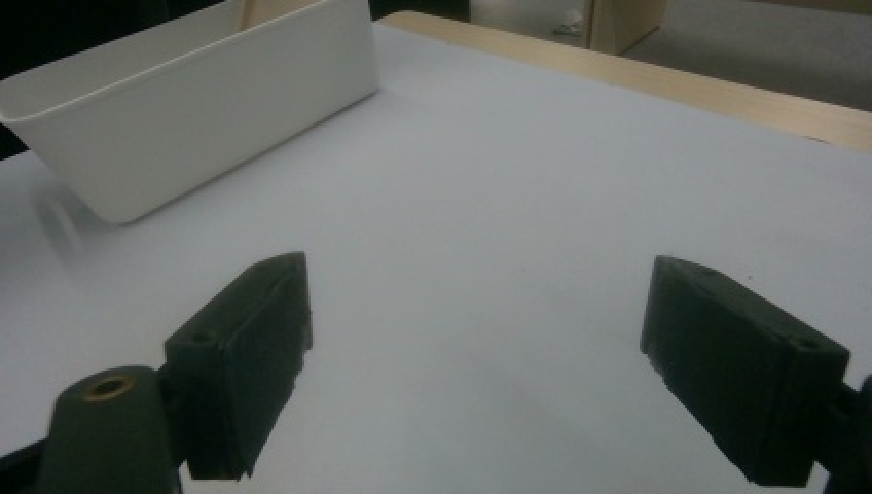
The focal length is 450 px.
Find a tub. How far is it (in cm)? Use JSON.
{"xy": [194, 114], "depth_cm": 32.1}
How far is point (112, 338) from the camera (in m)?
0.257
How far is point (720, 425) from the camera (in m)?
0.077
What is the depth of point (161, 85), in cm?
29.9
